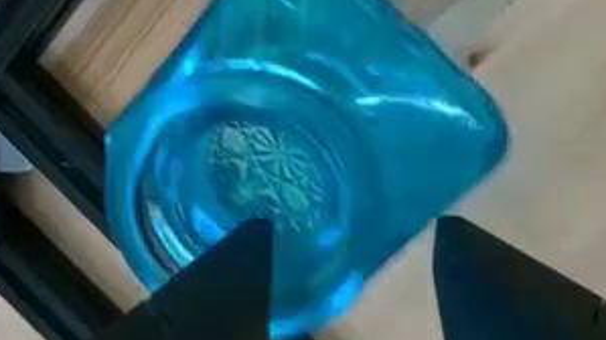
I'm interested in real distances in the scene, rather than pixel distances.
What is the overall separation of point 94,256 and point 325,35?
17.1cm

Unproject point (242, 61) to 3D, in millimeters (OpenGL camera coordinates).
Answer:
(-11, 20, -121)

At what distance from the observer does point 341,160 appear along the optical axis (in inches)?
4.88

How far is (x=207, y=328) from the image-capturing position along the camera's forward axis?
0.223ft

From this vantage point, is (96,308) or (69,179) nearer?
(69,179)

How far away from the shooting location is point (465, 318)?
9.0 cm

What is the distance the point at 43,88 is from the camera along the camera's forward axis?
241 millimetres

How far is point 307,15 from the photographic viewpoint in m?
0.12

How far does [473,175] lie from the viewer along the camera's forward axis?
12.8 centimetres

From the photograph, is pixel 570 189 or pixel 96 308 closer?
pixel 570 189

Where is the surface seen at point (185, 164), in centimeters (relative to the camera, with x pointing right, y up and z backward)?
(-2.3, 0.1, -13.0)

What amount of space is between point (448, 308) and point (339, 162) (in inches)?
1.49

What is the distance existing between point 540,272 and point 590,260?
0.15 meters

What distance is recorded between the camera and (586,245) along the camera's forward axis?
0.722ft

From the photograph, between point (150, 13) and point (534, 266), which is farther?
point (150, 13)

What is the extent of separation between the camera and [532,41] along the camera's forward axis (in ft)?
0.67

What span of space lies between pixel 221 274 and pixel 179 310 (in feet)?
0.04

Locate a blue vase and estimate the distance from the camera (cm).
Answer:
[298, 158], 12.5 cm
